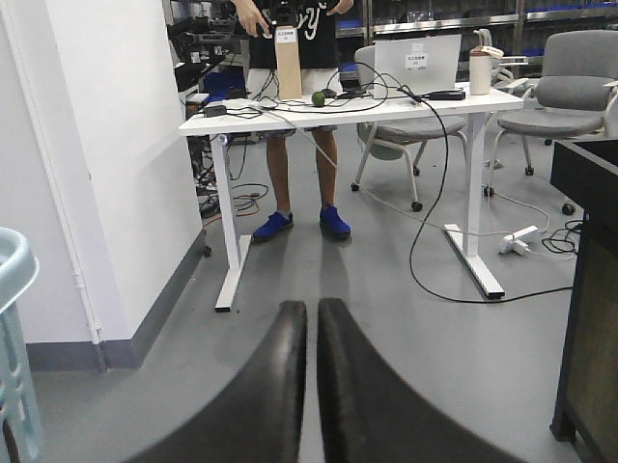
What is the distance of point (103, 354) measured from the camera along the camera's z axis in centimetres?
160.5

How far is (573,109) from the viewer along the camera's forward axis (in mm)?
2706

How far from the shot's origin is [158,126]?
1.915 meters

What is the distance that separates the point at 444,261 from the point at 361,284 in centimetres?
41.5

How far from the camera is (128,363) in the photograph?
1613 mm

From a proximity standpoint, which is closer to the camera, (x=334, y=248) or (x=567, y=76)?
(x=334, y=248)

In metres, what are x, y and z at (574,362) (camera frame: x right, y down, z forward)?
(0.626, 0.342, 1.130)

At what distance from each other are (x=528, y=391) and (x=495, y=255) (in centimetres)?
88.1

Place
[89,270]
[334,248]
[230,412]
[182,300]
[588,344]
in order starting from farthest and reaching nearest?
1. [334,248]
2. [182,300]
3. [89,270]
4. [588,344]
5. [230,412]

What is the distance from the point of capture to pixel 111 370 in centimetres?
161.5

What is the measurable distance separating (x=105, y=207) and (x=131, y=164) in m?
0.242

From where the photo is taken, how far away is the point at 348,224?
261.2 centimetres

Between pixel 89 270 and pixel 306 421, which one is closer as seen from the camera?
pixel 306 421

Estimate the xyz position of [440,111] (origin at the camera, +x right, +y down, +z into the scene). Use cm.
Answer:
(45.1, -35.6, 161.7)

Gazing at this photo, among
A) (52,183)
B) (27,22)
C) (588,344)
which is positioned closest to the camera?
(588,344)

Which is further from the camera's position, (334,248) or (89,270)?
(334,248)

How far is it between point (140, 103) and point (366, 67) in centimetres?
102.7

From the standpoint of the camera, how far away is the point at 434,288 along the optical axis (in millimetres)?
1951

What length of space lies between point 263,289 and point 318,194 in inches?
45.97

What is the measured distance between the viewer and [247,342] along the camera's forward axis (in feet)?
5.561

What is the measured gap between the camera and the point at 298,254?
2319 millimetres

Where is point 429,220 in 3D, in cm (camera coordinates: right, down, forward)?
(65.7, 2.0, 257.4)

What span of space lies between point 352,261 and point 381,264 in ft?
0.439
